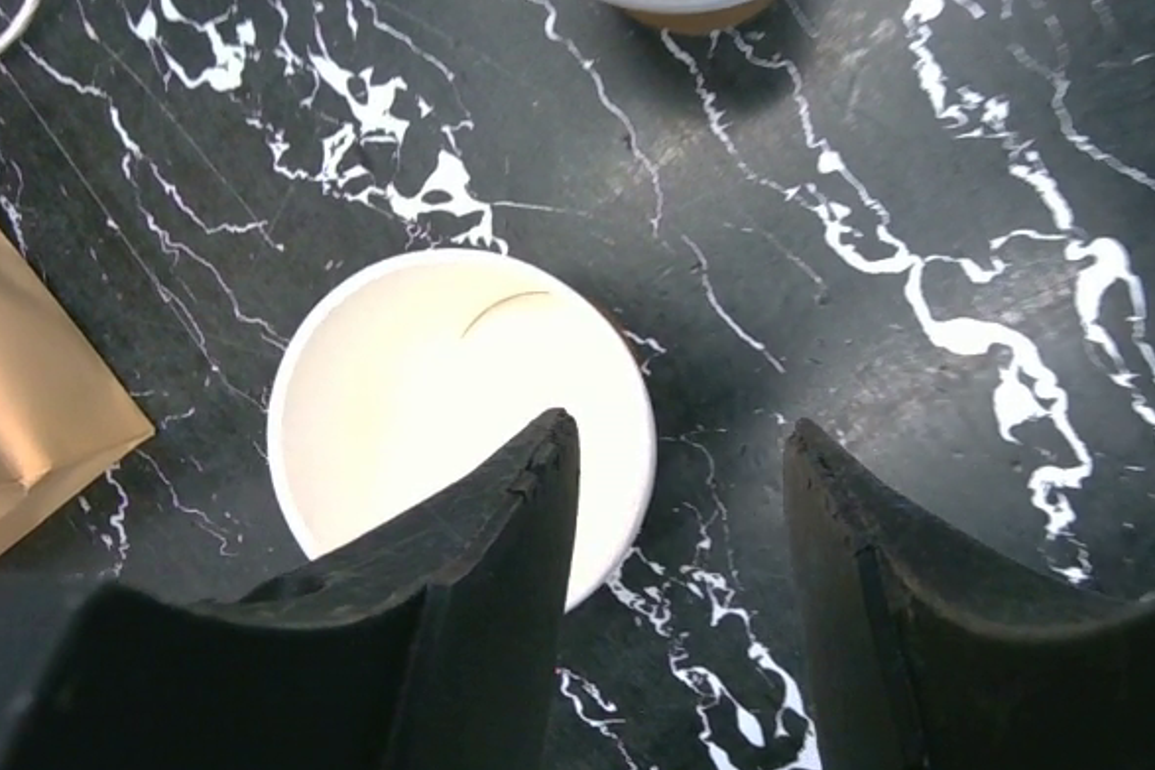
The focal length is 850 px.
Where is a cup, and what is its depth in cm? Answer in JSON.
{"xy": [378, 363], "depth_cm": 19.8}
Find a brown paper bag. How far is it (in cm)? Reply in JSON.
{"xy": [8, 416], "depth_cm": 24.0}
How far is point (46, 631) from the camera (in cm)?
3.3
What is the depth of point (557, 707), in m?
0.292
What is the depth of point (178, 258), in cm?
28.4
